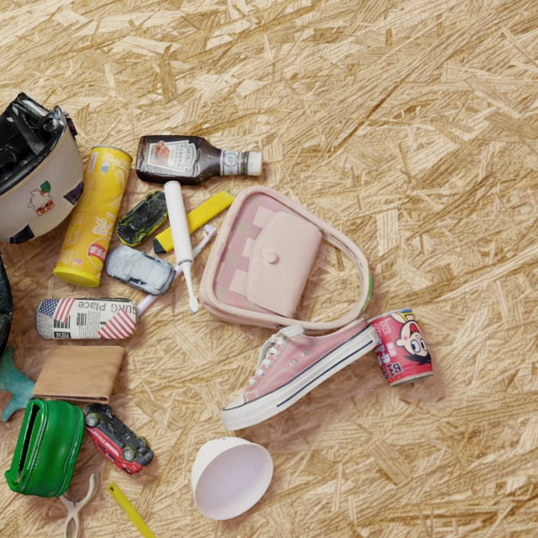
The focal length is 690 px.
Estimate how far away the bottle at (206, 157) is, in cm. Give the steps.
Edge pixels: (136, 158), (262, 163)
Real size ≈ 19.6 cm
Apparent size = √((262 − 136)² + (163 − 158)²) = 126 px
Distance = focal length × real size ÷ apparent size = 690 × 19.6 ÷ 126 = 107.3 cm
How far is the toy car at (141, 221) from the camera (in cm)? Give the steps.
Edge pixels: (118, 236), (165, 196)
Real size ≈ 9.6 cm
Apparent size = √((165 − 118)² + (236 − 196)²) = 62 px
Distance = focal length × real size ÷ apparent size = 690 × 9.6 ÷ 62 = 106.8 cm
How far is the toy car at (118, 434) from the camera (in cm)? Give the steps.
Edge pixels: (83, 408), (146, 465)
Real size ≈ 12.0 cm
Apparent size = √((146 − 83)² + (465 − 408)²) = 85 px
Distance = focal length × real size ÷ apparent size = 690 × 12.0 ÷ 85 = 97.4 cm
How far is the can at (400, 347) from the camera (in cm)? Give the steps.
Edge pixels: (389, 312), (412, 381)
Real size ≈ 9.9 cm
Apparent size = √((412 − 389)² + (381 − 312)²) = 73 px
Distance = focal length × real size ÷ apparent size = 690 × 9.9 ÷ 73 = 93.6 cm
